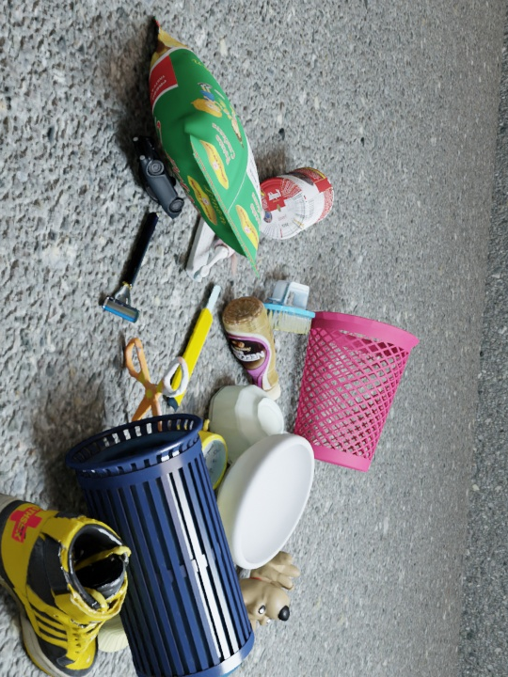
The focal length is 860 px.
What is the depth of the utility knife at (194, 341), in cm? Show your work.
Edges: (216, 283), (168, 405)
Actual size parallel to the image plane ~ 16.4 cm
Size in pixels = sqrt((216 - 168)**2 + (405 - 283)**2) = 131 px
Distance = focal length * actual size / size in pixels = 860 * 16.4 / 131 = 107.7 cm
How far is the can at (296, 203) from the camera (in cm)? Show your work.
Edges: (261, 201), (333, 201)
Actual size parallel to the image plane ~ 10.4 cm
Size in pixels = 333 - 261 = 72 px
Distance = focal length * actual size / size in pixels = 860 * 10.4 / 72 = 124.2 cm
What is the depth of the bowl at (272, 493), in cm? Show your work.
Edges: (301, 436), (236, 566)
Actual size parallel to the image plane ~ 18.2 cm
Size in pixels = sqrt((301 - 236)**2 + (566 - 436)**2) = 145 px
Distance = focal length * actual size / size in pixels = 860 * 18.2 / 145 = 107.9 cm
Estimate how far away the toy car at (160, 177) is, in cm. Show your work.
Edges: (133, 137), (176, 217)
Actual size parallel to the image plane ~ 10.1 cm
Size in pixels = sqrt((176 - 133)**2 + (217 - 137)**2) = 91 px
Distance = focal length * actual size / size in pixels = 860 * 10.1 / 91 = 95.5 cm
